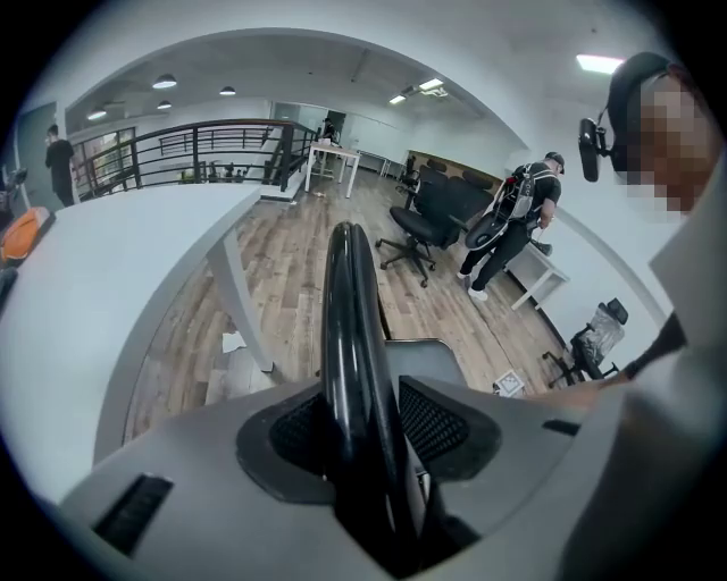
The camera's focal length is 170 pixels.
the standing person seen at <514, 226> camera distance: 126 cm
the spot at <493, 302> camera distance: 178 cm
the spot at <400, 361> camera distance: 50 cm
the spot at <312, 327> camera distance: 95 cm
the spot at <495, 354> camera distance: 120 cm
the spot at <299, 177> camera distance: 282 cm
